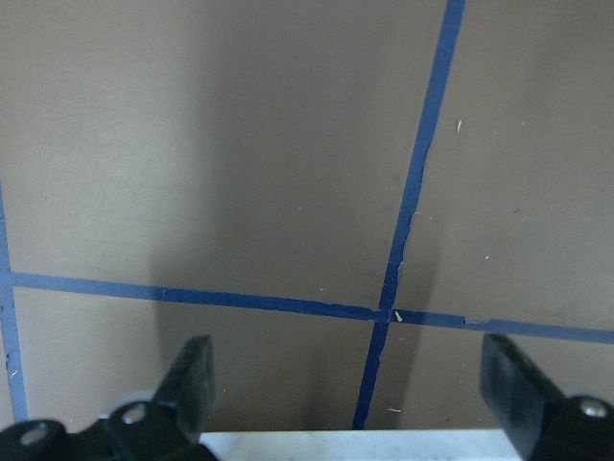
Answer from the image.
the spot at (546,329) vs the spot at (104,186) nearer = The spot at (104,186).
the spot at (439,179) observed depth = 26.2 cm.
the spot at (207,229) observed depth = 26.9 cm.
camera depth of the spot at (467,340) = 30.3 cm.
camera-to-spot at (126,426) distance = 9.4 cm.
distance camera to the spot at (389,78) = 24.1 cm.
